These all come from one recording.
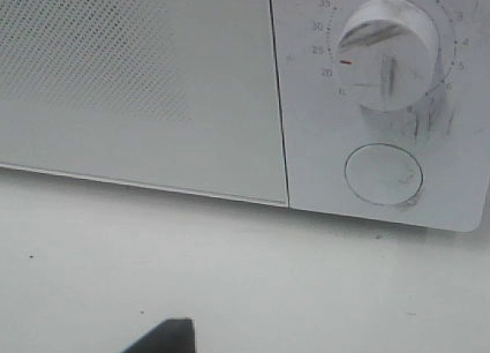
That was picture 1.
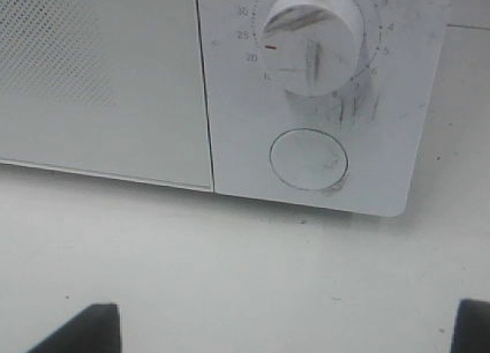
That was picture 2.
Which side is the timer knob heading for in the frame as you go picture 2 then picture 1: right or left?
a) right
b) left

a

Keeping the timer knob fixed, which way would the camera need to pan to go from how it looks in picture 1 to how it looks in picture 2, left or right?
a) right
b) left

a

